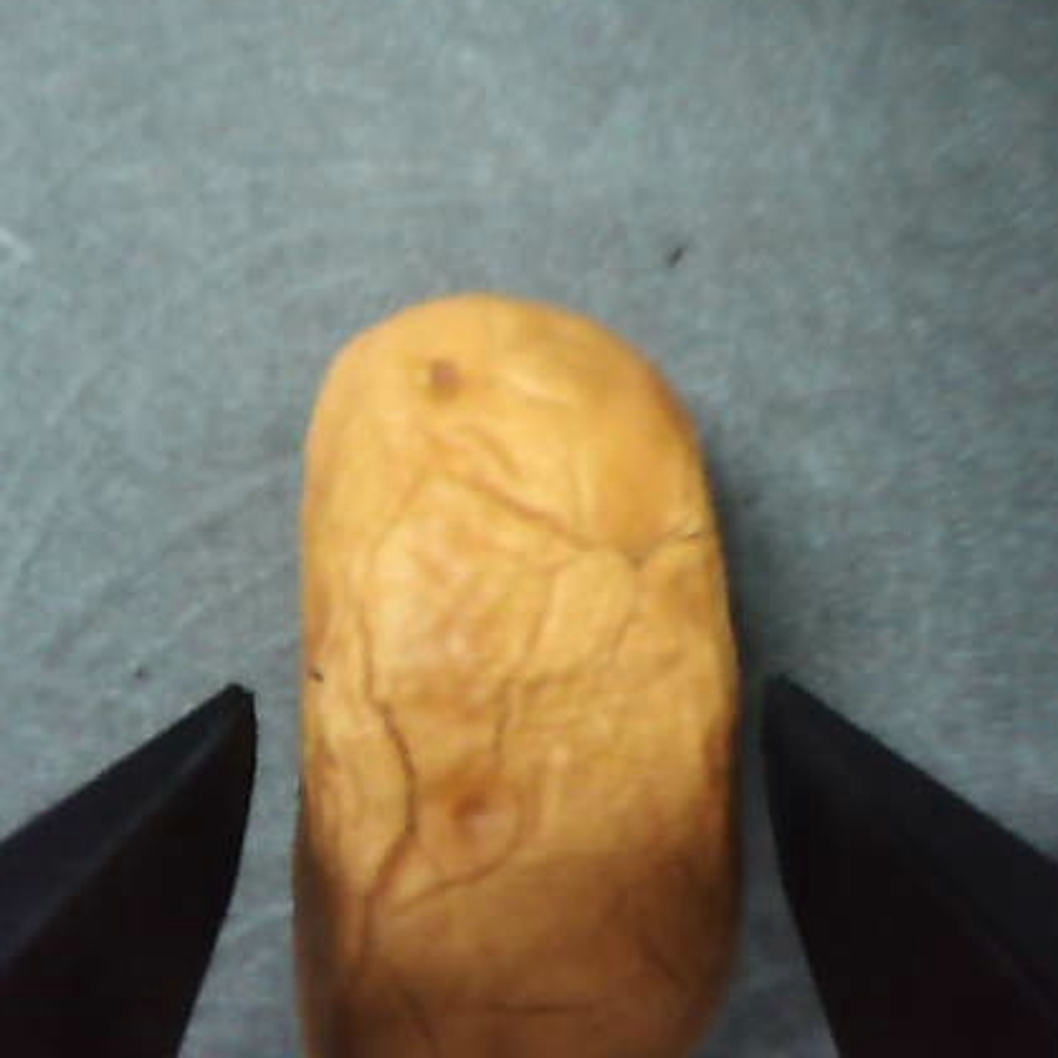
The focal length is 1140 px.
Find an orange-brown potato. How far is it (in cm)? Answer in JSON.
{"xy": [517, 861], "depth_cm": 10.6}
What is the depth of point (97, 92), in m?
0.179
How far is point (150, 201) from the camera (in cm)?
17.5
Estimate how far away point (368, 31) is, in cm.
18.4
